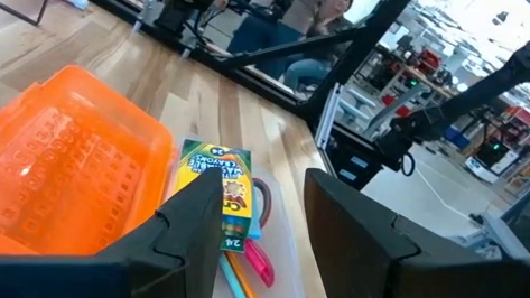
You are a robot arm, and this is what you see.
- Along the direction of approach, how far does the pink-red handle at (257, 261) lie ahead of the tips, in mm? Roughly is fine. Write numbers in words.
- one hundred eighty-three millimetres
- my fingertips and the orange lid at (49, 178): how far apart, in mm? Roughly is fine. Write numbers in words.
- two hundred sixty millimetres
